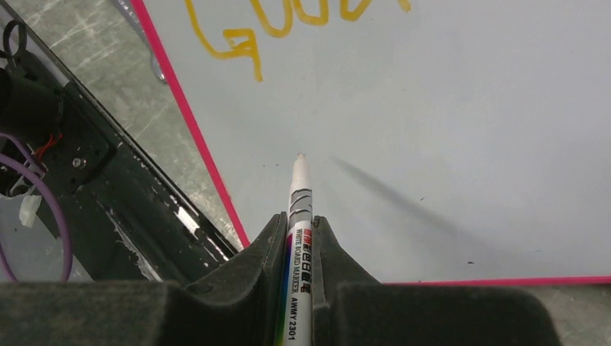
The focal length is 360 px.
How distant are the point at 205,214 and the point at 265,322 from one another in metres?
0.280

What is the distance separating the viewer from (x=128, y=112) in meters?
0.394

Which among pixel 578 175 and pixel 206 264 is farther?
pixel 206 264

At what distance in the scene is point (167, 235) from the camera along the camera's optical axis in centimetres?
35.1

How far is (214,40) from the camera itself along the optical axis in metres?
0.186

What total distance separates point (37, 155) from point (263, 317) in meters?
0.438

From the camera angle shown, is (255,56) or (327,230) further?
(255,56)

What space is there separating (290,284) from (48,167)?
407 mm

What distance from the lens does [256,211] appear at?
25.4cm

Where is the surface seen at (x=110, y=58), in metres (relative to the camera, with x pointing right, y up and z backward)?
(-0.225, 0.132, -0.415)

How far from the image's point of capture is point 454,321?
0.103ft

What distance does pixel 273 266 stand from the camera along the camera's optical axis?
0.302ft

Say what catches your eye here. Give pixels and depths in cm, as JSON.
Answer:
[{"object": "white marker", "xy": [299, 196], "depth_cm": 14.8}, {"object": "whiteboard", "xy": [469, 106], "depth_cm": 18.6}]

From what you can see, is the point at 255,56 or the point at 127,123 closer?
the point at 255,56

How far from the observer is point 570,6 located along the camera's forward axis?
15.3 cm

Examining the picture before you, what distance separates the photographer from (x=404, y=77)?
182 mm

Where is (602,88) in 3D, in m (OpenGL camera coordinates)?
(0.146, 0.042, -0.170)

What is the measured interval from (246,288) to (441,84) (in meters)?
0.153
